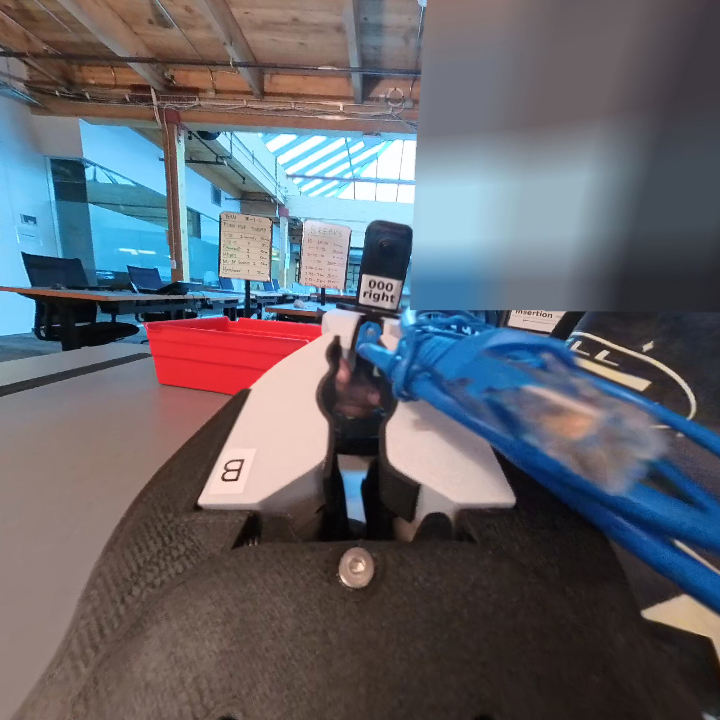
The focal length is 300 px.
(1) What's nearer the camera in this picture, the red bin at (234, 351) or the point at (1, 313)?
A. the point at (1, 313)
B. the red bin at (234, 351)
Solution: B
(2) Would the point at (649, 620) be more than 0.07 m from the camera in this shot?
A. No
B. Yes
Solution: B
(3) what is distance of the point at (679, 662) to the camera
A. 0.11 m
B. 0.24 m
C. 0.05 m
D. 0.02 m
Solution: A
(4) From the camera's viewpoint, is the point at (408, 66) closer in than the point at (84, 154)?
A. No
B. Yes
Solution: B
